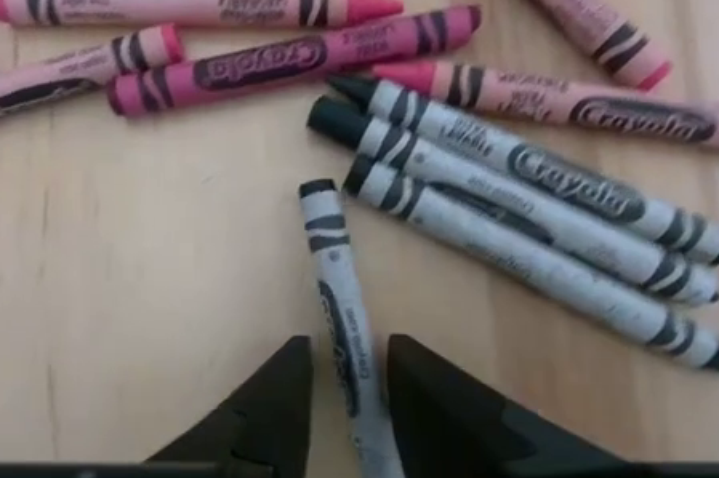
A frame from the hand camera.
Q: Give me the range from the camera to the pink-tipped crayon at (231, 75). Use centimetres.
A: Somewhere near 10.8 centimetres.
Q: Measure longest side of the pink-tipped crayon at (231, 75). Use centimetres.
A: Looks like 7.9 centimetres.
